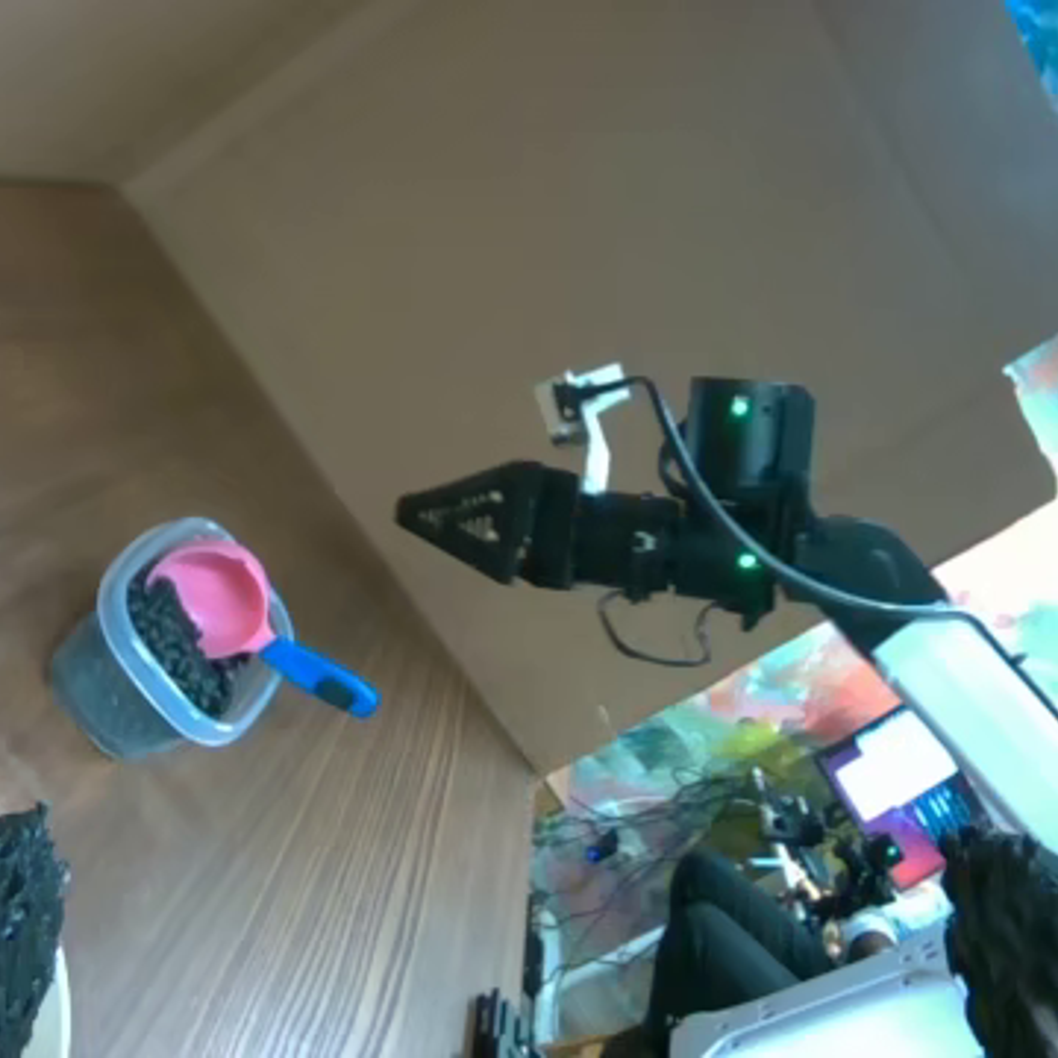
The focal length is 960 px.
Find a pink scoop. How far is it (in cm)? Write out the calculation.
Position in the image: (218, 577)
Edge pixels: (186, 548), (260, 646)
Size in the image = √((260 - 186)² + (646 - 548)²) = 123 px
Actual size ≈ 7.5 cm
Depth = focal length · actual size / size in the image = 960 · 7.5 / 123 = 58.5 cm
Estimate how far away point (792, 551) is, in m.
0.516
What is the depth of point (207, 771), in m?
0.605
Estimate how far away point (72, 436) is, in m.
0.664
